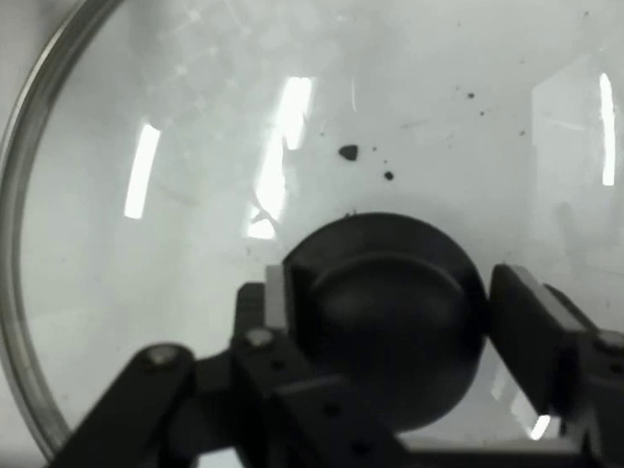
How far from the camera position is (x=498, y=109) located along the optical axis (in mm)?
190

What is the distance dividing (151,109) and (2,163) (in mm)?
50

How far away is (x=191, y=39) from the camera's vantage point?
189 millimetres

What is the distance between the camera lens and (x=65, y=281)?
0.206m

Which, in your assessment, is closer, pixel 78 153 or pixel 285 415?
pixel 285 415

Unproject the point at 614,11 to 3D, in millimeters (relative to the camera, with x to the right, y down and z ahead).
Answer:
(87, -64, 184)

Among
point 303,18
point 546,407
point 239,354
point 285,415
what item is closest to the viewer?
point 285,415

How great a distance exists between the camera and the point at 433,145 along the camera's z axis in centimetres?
19.3

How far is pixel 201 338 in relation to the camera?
20.9 centimetres

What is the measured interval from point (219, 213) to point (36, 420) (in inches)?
3.77

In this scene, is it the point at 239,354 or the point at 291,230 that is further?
the point at 291,230

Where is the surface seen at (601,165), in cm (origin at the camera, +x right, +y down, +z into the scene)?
(8.8, -2.1, 19.3)

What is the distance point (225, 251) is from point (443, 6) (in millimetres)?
101

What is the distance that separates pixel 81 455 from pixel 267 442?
0.033 metres

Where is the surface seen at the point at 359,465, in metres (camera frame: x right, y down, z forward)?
(0.006, 0.032, 0.085)

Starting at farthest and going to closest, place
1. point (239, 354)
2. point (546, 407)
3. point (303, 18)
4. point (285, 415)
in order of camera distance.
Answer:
1. point (303, 18)
2. point (546, 407)
3. point (239, 354)
4. point (285, 415)

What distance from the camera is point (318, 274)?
16.6 cm

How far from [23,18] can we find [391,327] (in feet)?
0.484

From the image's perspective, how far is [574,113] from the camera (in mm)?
190

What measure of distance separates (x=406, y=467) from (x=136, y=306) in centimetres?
14.4

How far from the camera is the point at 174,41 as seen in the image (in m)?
0.189

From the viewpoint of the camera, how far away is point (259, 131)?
0.194m

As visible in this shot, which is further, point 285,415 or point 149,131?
point 149,131
